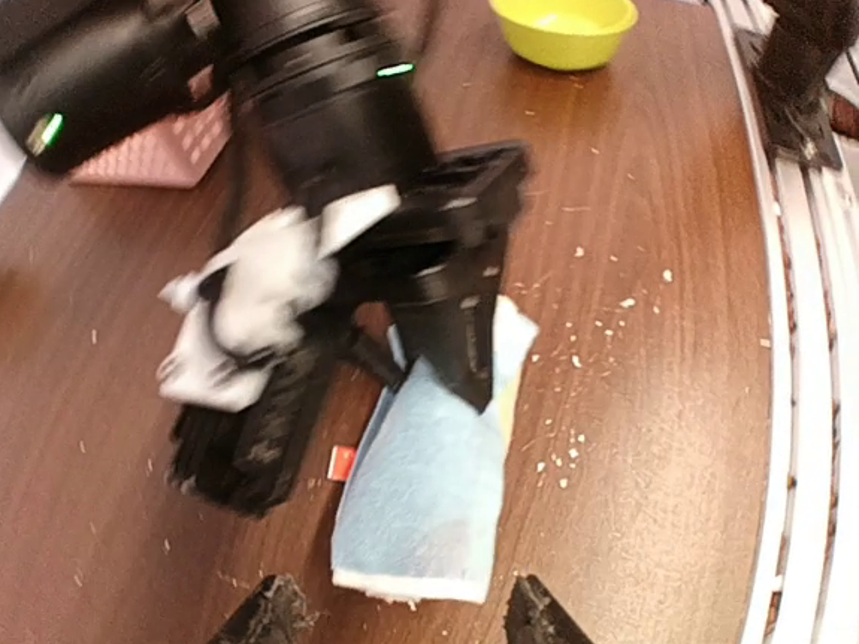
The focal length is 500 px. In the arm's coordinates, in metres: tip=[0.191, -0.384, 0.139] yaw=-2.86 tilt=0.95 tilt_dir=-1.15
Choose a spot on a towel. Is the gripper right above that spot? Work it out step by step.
Towel: at (419, 513)
Going straight down, the gripper lands at: (441, 600)
Gap right in the picture ≈ -0.007 m
Gap up in the picture ≈ 0.032 m
Picture right, in the arm's axes = (cos(yaw), sin(yaw)) = (cos(-2.86), sin(-2.86)) = (-0.961, -0.278)
Picture up, in the arm's axes = (-sin(yaw), cos(yaw)) = (0.278, -0.961)
Move = gap right · picture right + gap up · picture up = -0.007 · (-0.961, -0.278) + 0.032 · (0.278, -0.961) = (0.016, -0.029) m
New position = tip + move = (0.191, -0.384) + (0.016, -0.029) = (0.207, -0.413) m
Length of the move = √(0.016² + (-0.029)²) = 0.033 m
Lined up (within 0.02 m)? 0.033 ≥ 0.02, so no
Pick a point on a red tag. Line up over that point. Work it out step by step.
Red tag: at (342, 454)
Going straight down, the gripper lands at: (441, 600)
Gap right in the picture ≈ -0.053 m
Gap up in the picture ≈ 0.070 m
Picture right, in the arm's axes = (cos(yaw), sin(yaw)) = (cos(-2.86), sin(-2.86)) = (-0.961, -0.278)
Picture up, in the arm's axes = (-sin(yaw), cos(yaw)) = (0.278, -0.961)
Move = gap right · picture right + gap up · picture up = -0.053 · (-0.961, -0.278) + 0.070 · (0.278, -0.961) = (0.070, -0.053) m
New position = tip + move = (0.191, -0.384) + (0.070, -0.053) = (0.261, -0.437) m
Length of the move = √(0.070² + (-0.053)²) = 0.088 m
Already lined up (within 0.02 m)? 0.088 ≥ 0.02, so no
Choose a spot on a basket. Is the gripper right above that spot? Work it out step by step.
Basket: at (169, 154)
Going straight down, the gripper lands at: (441, 600)
Gap right in the picture ≈ -0.180 m
Gap up in the picture ≈ 0.271 m
Picture right, in the arm's axes = (cos(yaw), sin(yaw)) = (cos(-2.86), sin(-2.86)) = (-0.961, -0.278)
Picture up, in the arm's axes = (-sin(yaw), cos(yaw)) = (0.278, -0.961)
Move = gap right · picture right + gap up · picture up = -0.180 · (-0.961, -0.278) + 0.271 · (0.278, -0.961) = (0.248, -0.210) m
New position = tip + move = (0.191, -0.384) + (0.248, -0.210) = (0.439, -0.594) m
Length of the move = √(0.248² + (-0.210)²) = 0.325 m
Lined up (within 0.02 m)? 0.325 ≥ 0.02, so no
